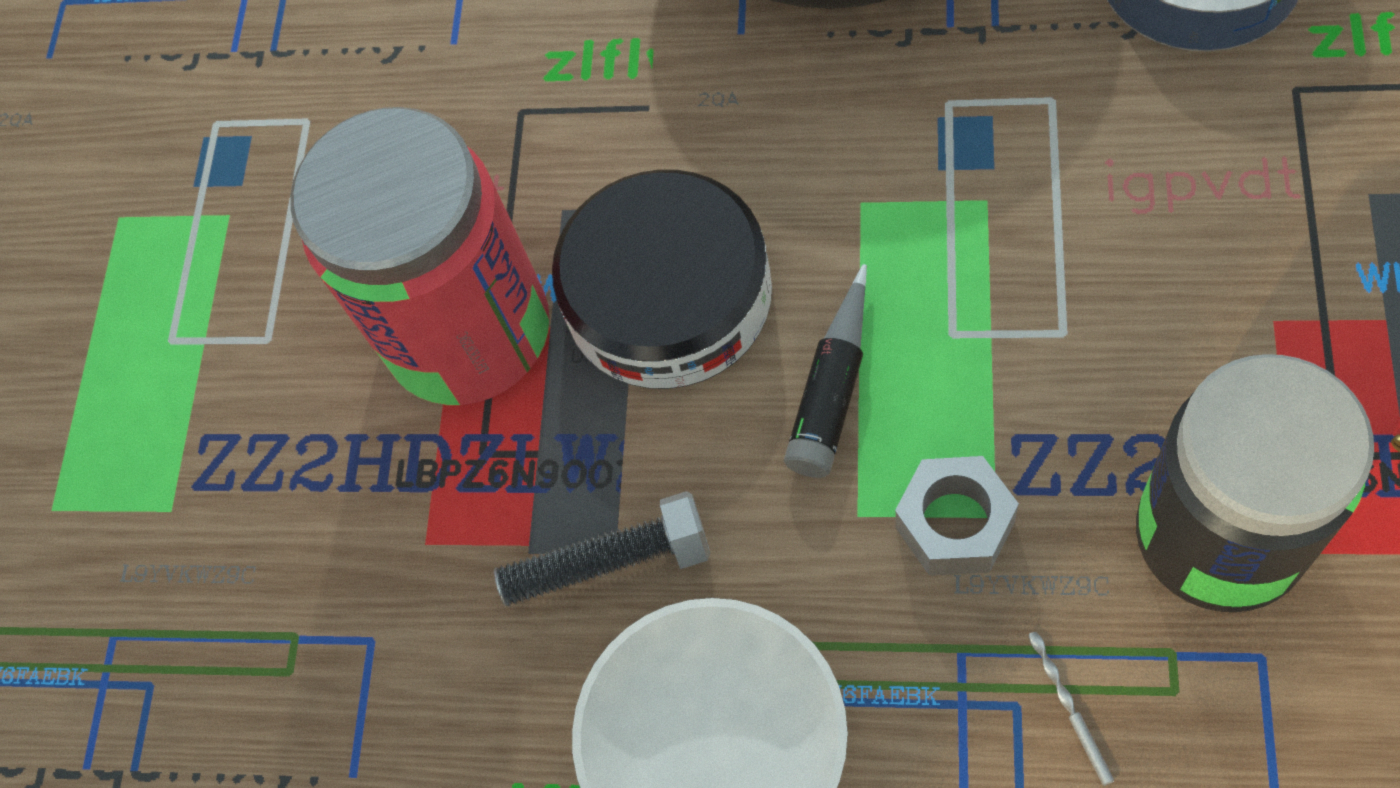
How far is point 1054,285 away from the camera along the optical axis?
0.611 metres

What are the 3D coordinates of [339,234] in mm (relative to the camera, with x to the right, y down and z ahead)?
(-123, -54, 522)

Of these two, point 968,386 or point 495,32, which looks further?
point 495,32

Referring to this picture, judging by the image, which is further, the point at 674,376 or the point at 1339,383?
the point at 674,376

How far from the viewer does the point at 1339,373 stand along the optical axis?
1.908ft

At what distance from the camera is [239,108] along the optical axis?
696mm

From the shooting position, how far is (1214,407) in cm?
48.0

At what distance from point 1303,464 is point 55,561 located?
1.541 ft

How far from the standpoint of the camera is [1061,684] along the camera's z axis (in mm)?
545

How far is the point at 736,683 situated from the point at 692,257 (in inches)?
6.44

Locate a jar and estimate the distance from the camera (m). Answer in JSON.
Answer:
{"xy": [421, 254], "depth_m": 0.517}

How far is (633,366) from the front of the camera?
59.3 centimetres

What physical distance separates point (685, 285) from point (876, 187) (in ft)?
0.335

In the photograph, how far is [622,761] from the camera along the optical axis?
1.795ft

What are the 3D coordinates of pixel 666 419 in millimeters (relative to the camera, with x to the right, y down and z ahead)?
(-13, 10, 609)

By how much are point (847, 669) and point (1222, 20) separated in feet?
0.996

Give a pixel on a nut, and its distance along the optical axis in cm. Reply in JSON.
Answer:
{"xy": [968, 484], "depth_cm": 56.8}

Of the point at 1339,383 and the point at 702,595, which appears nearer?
the point at 1339,383

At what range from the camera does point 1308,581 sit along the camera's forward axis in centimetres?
55.2
